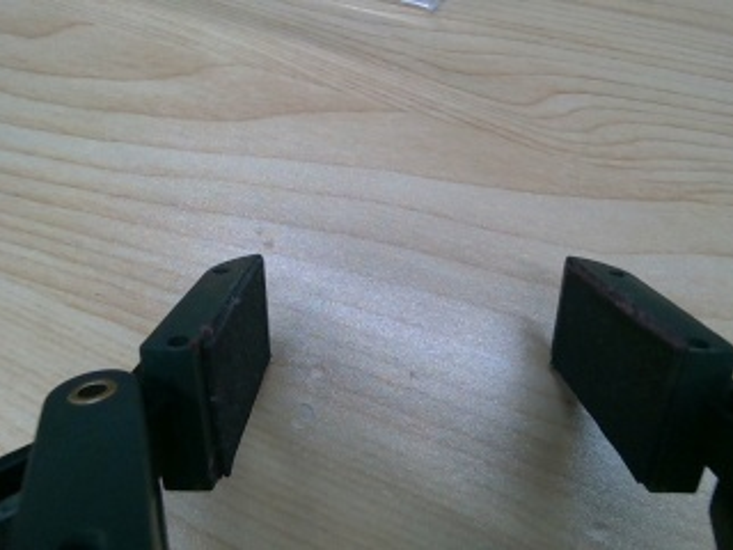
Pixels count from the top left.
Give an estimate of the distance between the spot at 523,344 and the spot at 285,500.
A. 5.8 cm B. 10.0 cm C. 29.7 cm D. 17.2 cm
A.
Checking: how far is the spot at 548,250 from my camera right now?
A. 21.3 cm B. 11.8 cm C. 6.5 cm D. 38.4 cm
B.
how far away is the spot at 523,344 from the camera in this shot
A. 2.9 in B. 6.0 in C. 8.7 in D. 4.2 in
D.
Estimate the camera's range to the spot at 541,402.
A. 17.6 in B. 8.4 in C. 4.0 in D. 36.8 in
C.
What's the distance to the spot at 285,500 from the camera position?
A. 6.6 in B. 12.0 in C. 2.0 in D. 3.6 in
D.
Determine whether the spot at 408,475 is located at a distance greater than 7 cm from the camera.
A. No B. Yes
B.
